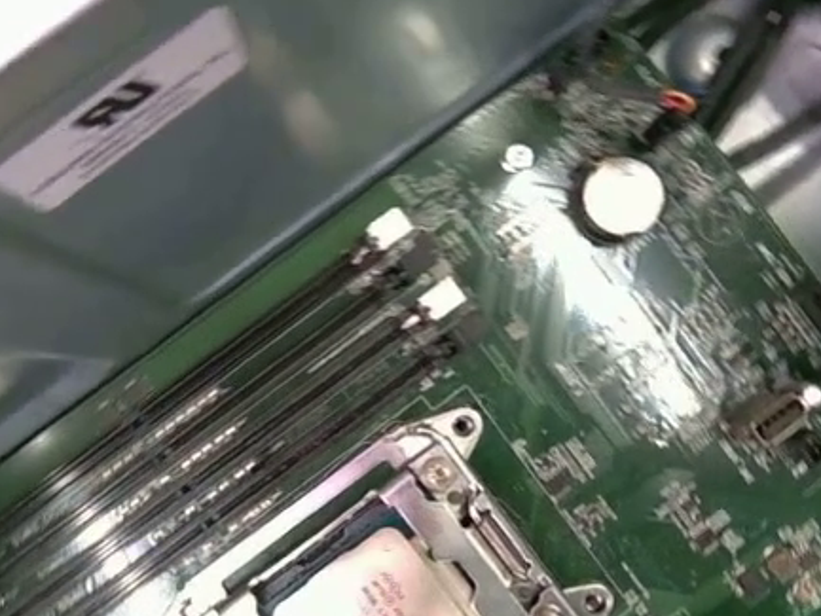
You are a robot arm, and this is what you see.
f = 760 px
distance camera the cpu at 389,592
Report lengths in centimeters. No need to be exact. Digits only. 18
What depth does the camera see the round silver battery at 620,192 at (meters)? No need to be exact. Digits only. 0.19
